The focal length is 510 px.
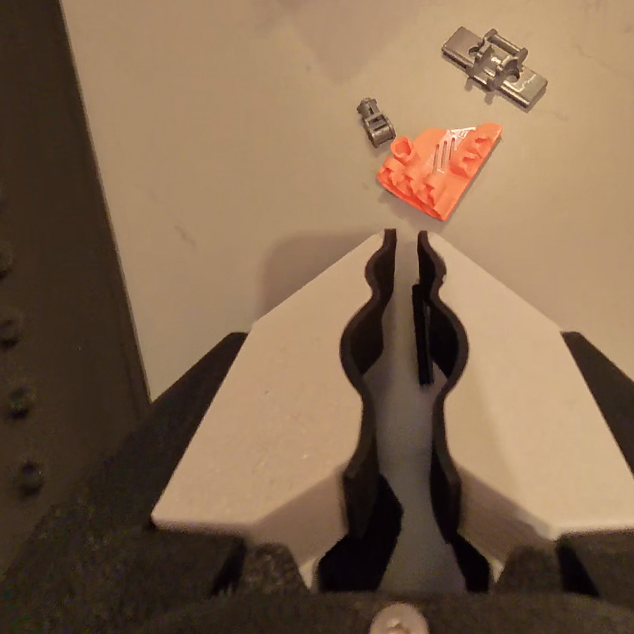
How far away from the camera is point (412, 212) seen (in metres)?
0.165

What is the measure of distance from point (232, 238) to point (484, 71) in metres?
0.104

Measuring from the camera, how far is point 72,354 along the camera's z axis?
0.552 ft

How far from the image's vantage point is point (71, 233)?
0.594 ft

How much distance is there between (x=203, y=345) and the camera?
17.6 cm

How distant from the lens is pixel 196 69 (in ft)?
0.645

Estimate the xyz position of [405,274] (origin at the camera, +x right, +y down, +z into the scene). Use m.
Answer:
(0.030, -0.014, 0.163)

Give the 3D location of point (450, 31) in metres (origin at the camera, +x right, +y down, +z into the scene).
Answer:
(0.049, -0.104, 0.174)

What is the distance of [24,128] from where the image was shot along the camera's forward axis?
18.7cm

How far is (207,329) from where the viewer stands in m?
0.176

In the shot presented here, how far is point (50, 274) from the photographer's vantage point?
0.174 metres

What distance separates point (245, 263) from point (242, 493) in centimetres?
11.5

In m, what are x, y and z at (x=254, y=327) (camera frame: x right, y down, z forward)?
(-0.011, 0.002, 0.100)

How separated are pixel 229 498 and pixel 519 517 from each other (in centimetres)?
3.7

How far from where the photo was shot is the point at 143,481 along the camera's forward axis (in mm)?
74
